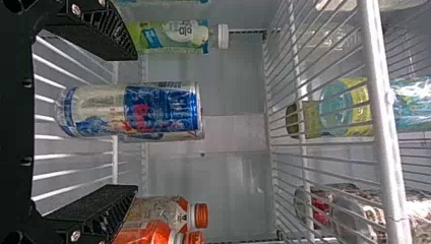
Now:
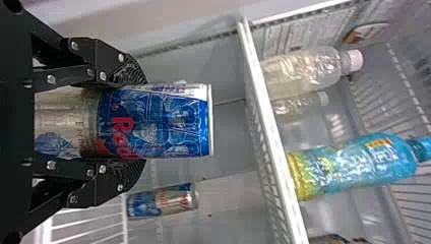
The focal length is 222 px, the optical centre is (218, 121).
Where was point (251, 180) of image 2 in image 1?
[255, 123]
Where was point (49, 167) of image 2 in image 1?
on the gripper
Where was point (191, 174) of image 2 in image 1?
hidden
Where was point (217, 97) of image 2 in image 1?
[236, 19]
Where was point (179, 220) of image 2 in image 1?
[168, 154]
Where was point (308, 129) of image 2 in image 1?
[323, 80]
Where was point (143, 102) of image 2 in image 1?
moved
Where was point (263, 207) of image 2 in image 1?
[264, 153]
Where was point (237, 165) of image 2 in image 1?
[242, 105]
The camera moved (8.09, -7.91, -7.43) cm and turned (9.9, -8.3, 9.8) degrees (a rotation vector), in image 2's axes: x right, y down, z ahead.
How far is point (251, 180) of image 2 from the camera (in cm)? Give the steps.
In image 1: (255, 123)
Lens distortion: small
Without the rotation = (255, 123) rotated by (-9.9, 8.3, -9.8) degrees = (293, 153)
Parallax in x = 293 - 251 = 42 px
Pixels from centre = 293 - 218 = 75 px
Depth = (focal length * move right - pixels from centre * move ahead) / parallax = (222 * 8.09 - 75 * (-7.43)) / 42 = (1795.98 - (-557.25)) / 42 = 2353.23 / 42 = 56.0 cm
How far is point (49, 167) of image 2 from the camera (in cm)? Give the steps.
In image 1: it moves with the camera, so can't triangulate
Depth by eye ~ 9.3 cm
